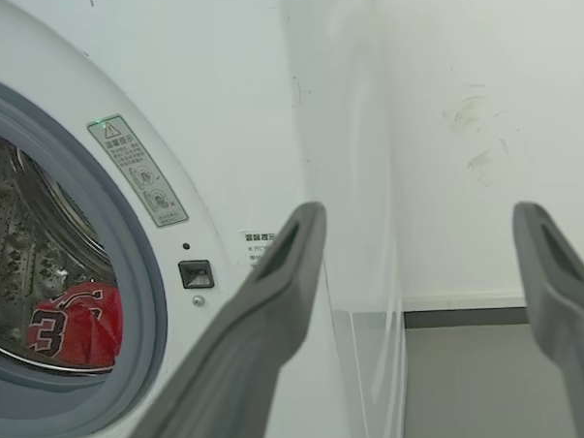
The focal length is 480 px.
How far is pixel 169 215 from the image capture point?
0.36 meters

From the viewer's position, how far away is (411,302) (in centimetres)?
101.8

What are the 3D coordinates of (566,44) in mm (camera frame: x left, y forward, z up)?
(-472, 737, 308)

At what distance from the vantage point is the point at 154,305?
40.2 cm

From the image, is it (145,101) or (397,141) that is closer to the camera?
(145,101)

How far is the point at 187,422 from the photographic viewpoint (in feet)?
0.23

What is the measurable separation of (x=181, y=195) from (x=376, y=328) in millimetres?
289

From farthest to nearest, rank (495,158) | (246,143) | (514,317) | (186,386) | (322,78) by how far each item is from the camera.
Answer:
(514,317) → (495,158) → (322,78) → (246,143) → (186,386)

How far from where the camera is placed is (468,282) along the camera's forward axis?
0.97 meters

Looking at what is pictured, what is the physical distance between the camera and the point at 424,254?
97.5 cm

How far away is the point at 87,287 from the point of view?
0.75 meters

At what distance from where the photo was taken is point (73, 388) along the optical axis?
0.55 metres

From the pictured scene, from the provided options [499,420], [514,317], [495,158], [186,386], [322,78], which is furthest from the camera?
[514,317]

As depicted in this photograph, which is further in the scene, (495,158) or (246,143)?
(495,158)

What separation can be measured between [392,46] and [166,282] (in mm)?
629

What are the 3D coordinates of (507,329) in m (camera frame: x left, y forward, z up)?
(-0.449, 0.948, -0.238)

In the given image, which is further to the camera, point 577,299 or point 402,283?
point 402,283

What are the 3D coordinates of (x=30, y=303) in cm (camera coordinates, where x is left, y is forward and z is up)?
(33.7, 73.4, -11.0)

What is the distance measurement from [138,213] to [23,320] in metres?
0.44

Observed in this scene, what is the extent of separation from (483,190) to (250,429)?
2.933 ft

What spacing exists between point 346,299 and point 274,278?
304 mm

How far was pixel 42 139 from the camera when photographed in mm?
364

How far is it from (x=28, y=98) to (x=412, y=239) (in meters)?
0.76
